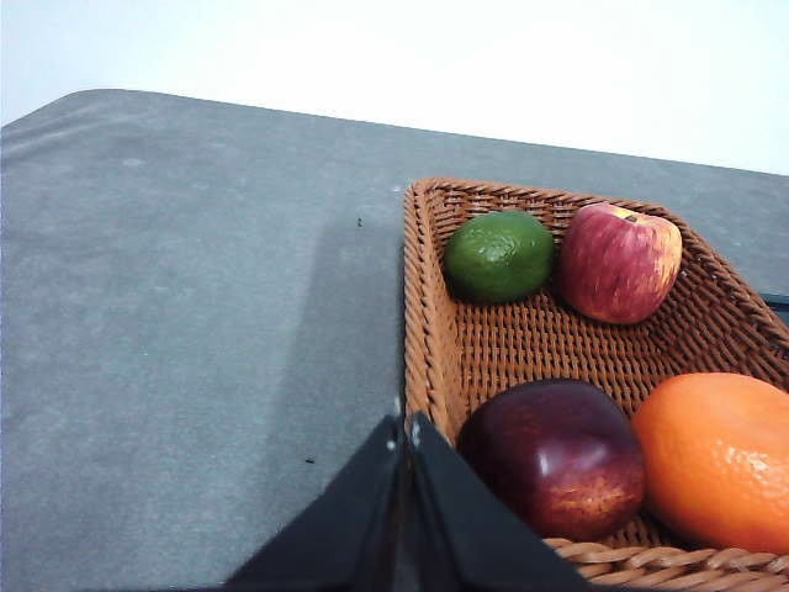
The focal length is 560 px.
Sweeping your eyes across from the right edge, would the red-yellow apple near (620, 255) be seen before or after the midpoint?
Before

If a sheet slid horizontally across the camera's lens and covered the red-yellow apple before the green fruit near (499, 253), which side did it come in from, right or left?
Right

